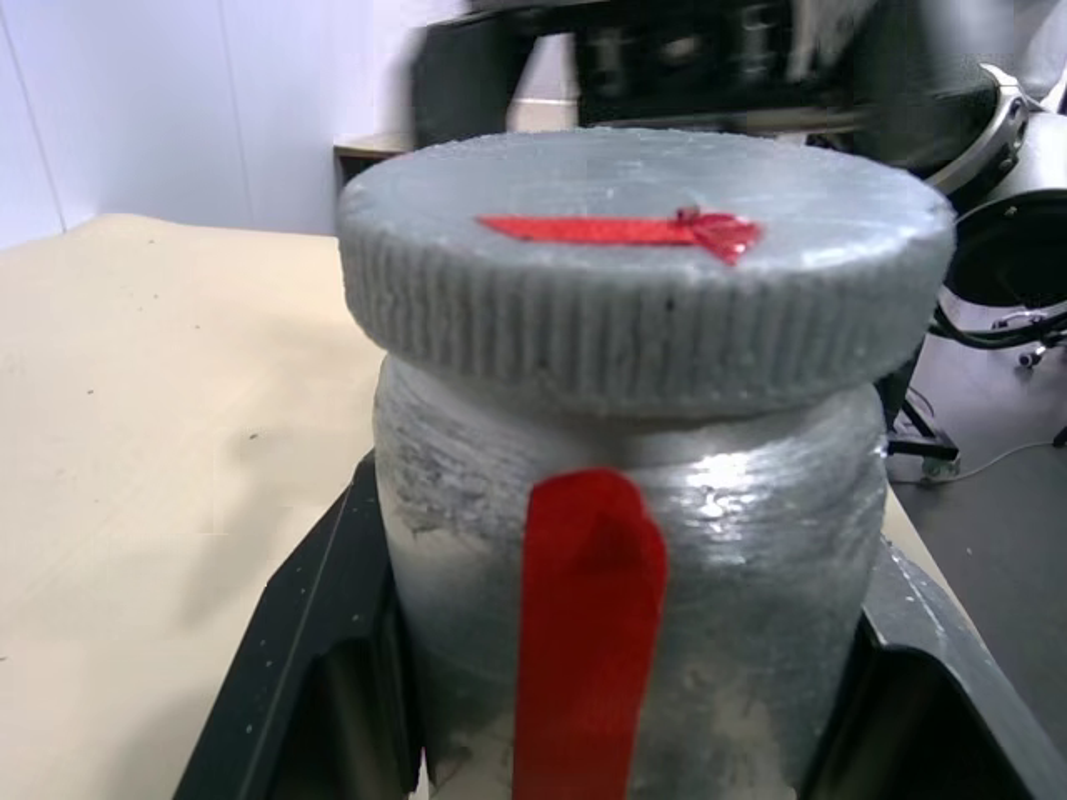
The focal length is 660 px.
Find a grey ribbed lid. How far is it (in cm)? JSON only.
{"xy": [617, 329], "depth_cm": 5.3}
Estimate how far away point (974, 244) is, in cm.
26.7
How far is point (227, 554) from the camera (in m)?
0.29
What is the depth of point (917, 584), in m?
0.07
